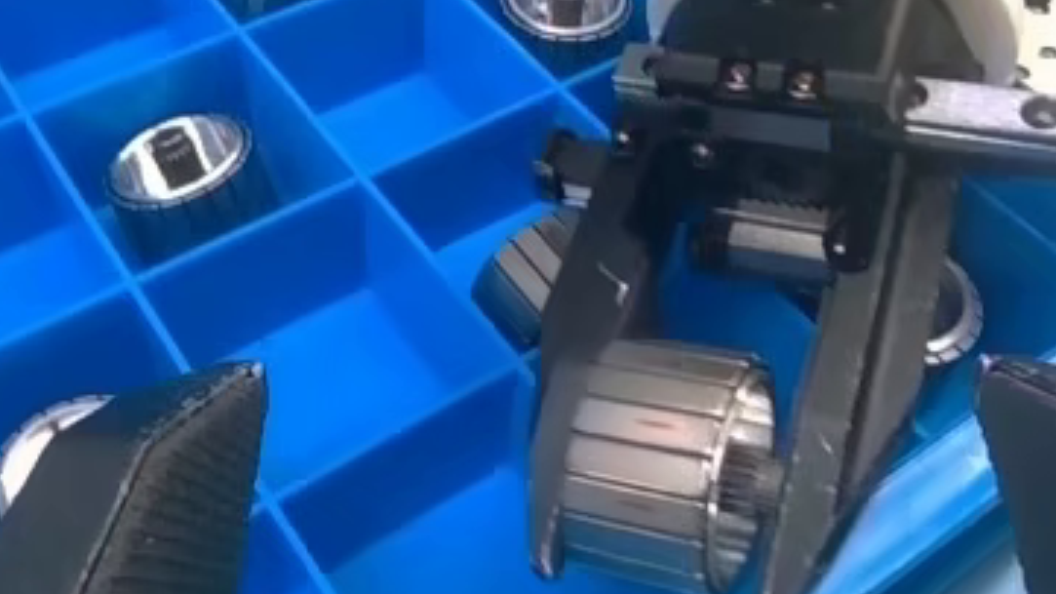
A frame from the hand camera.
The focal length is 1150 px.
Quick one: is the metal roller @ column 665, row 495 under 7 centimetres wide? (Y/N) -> Y
